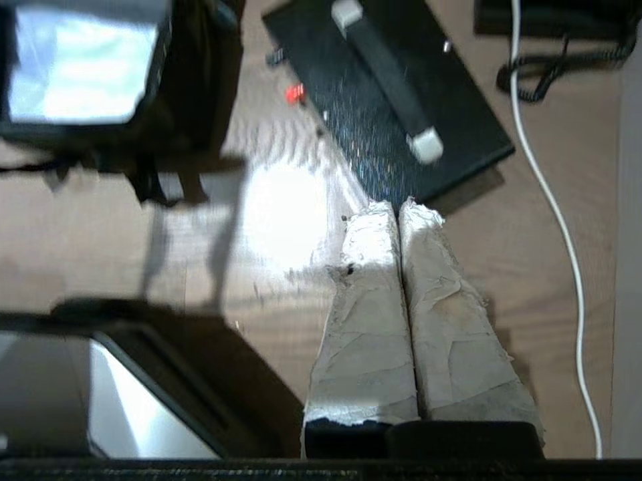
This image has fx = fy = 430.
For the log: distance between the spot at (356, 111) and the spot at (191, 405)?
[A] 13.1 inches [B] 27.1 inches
A
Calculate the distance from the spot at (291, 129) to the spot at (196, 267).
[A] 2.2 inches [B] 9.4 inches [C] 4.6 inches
B
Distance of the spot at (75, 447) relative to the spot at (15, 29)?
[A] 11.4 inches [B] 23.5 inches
B
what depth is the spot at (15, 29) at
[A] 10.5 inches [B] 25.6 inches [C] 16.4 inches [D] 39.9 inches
B
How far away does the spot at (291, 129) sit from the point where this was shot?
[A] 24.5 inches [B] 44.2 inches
A
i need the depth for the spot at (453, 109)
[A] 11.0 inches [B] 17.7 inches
B
